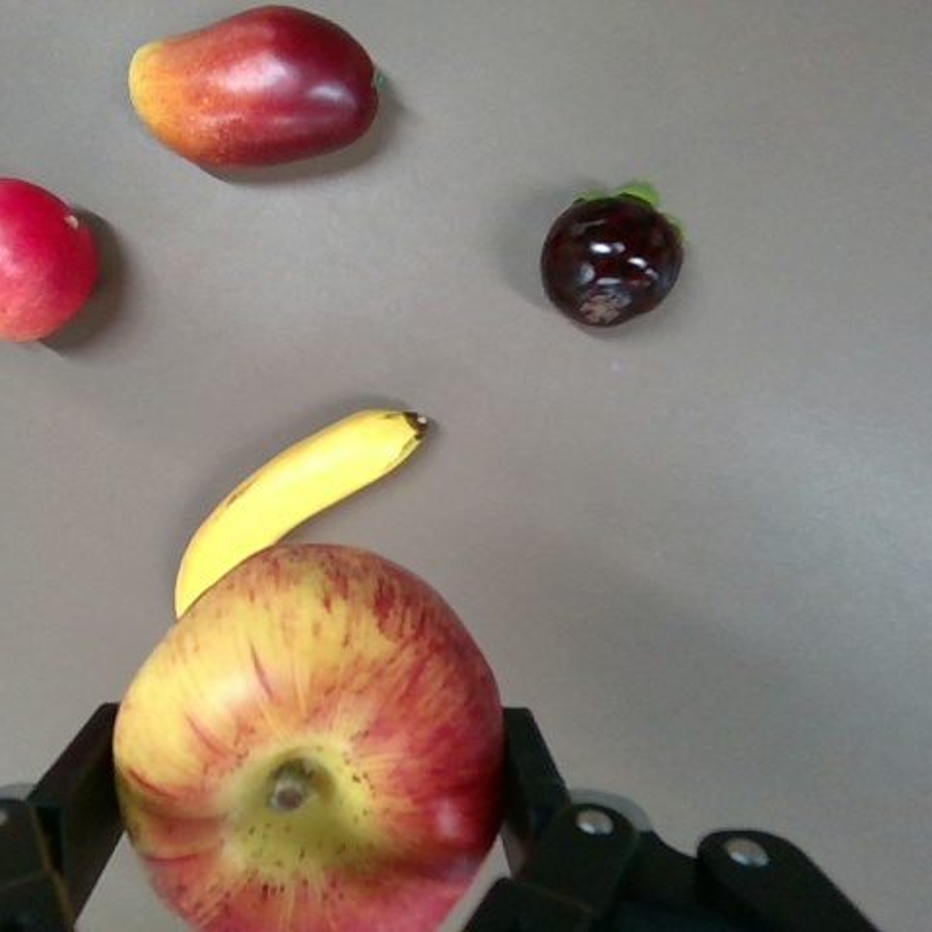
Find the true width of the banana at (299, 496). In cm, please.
I'd put it at 3.5 cm.
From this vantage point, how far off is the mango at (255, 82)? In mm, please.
Around 335 mm.
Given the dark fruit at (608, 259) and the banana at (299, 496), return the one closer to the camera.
Looks like the dark fruit.
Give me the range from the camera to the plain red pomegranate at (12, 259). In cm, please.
Roughly 35.6 cm from the viewpoint.
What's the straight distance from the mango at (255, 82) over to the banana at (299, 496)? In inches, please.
About 7.6 in apart.
